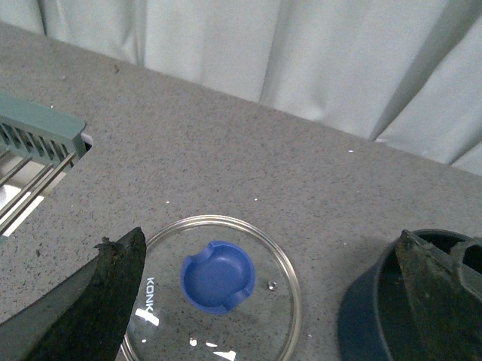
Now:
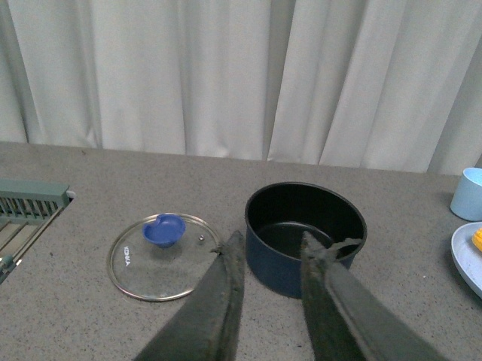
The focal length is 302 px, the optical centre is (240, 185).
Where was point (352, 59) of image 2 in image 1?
out of view
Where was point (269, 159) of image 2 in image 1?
[380, 139]
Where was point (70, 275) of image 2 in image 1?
hidden
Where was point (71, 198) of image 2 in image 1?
[87, 145]
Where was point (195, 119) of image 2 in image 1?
[288, 54]
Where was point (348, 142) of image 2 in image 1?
out of view
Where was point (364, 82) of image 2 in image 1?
out of view
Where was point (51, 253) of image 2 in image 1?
[38, 252]
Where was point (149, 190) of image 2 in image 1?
[199, 159]
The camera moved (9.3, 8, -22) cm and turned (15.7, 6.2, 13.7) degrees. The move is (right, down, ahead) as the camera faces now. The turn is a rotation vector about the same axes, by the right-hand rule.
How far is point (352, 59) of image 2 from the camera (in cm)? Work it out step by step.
Same point in image 1: out of view, so can't triangulate
Estimated depth ≈ 57.2 cm
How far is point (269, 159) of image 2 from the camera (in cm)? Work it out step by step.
Same point in image 1: (380, 139)
Lens distortion: small
With the camera's turn undone = (380, 139) rotated by (-15.7, -6.2, -13.7) degrees = (336, 195)
Disparity in x = 336 - 269 = 67 px
Pixels from centre = 336 - 240 = 96 px
Depth = (focal length · move right - pixels from centre · move ahead) / disparity = (302 · 9.3 - 96 · (-22)) / 67 = (2808.6 - (-2112)) / 67 = 4920.6 / 67 = 73.4 cm
